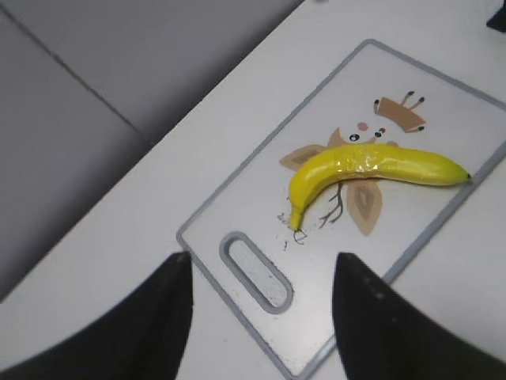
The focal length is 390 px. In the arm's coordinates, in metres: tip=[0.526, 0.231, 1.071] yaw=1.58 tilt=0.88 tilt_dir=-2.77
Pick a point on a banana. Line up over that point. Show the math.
Banana: pixel (352, 161)
Spot straight below the gripper: (381, 340)
Gap right in the image ≈ -0.003 m
Gap up in the image ≈ 0.171 m
Image right, in the arm's axes = (cos(yaw), sin(yaw)) = (cos(1.58), sin(1.58)) = (-0.009, 1.000)
Image up, in the arm's axes = (-sin(yaw), cos(yaw)) = (-1.000, -0.009)
Move = gap right × image right + gap up × image up = -0.003 × (-0.009, 1.000) + 0.171 × (-1.000, -0.009) = (-0.171, -0.005) m
New position = tip + move = (0.526, 0.231) + (-0.171, -0.005) = (0.355, 0.226) m
Length of the move = √((-0.171)² + (-0.005)²) = 0.171 m
Lined up to begin with (within 0.02 m)? 0.171 ≥ 0.02, so no
